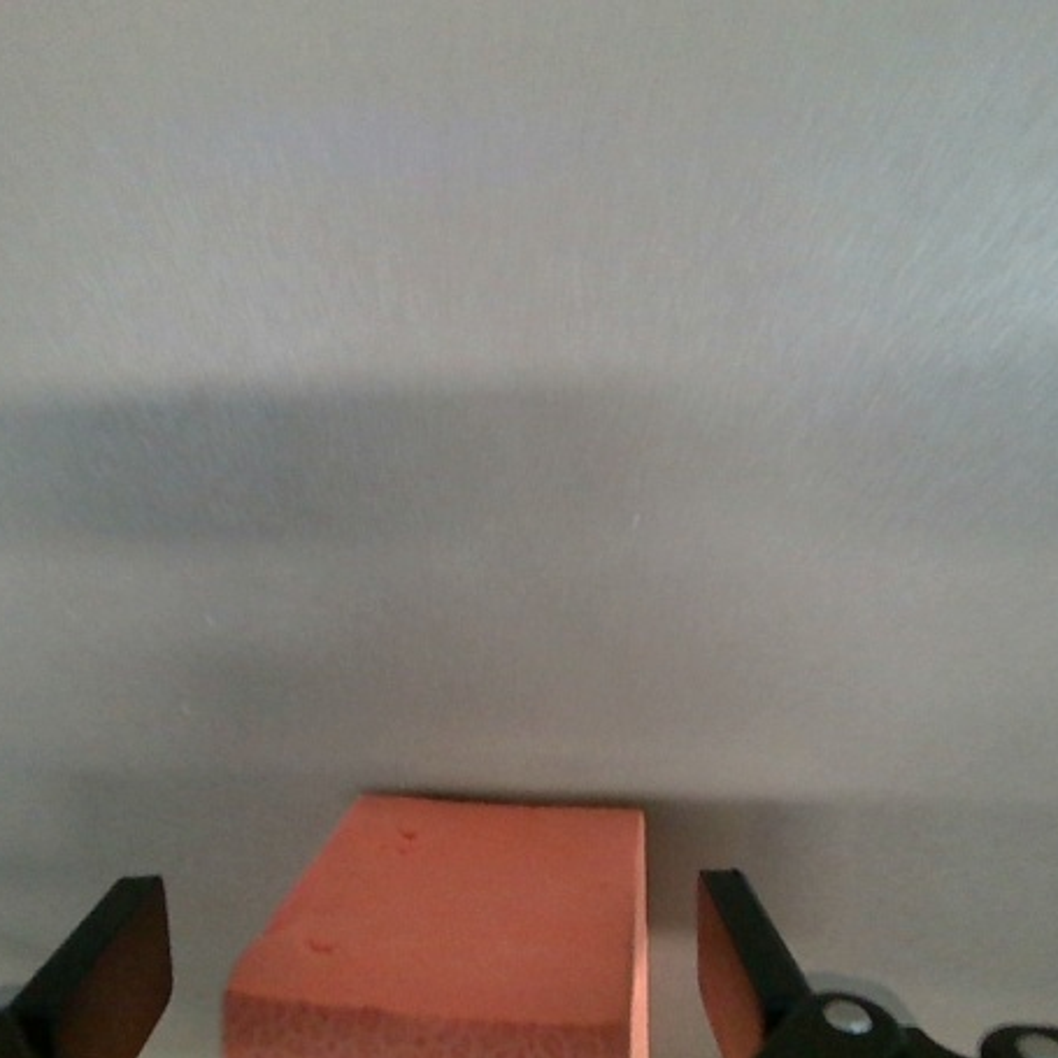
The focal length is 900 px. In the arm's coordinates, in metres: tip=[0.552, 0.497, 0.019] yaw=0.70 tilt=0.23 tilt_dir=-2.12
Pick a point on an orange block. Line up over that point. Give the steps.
Orange block: at (454, 959)
Going straight down, the gripper lands at: (434, 889)
Gap right in the image ≈ 0.011 m
Gap up in the image ≈ 0.007 m (as if seen from straight overhead; perspective puts the point's pixel below the landing spot)
Image right, in the arm's axes = (cos(yaw), sin(yaw)) = (cos(0.70), sin(0.70)) = (0.765, 0.644)
Image up, in the arm's axes = (-sin(yaw), cos(yaw)) = (-0.644, 0.765)
Move = gap right × image right + gap up × image up = 0.011 × (0.765, 0.644) + 0.007 × (-0.644, 0.765) = (0.004, 0.012) m
Goal = tip + move = (0.552, 0.497) + (0.004, 0.012) = (0.556, 0.509) m
Length of the move = √(0.004² + 0.012²) = 0.013 m
Already lined up (within 0.02 m)? 0.013 < 0.02, so yes
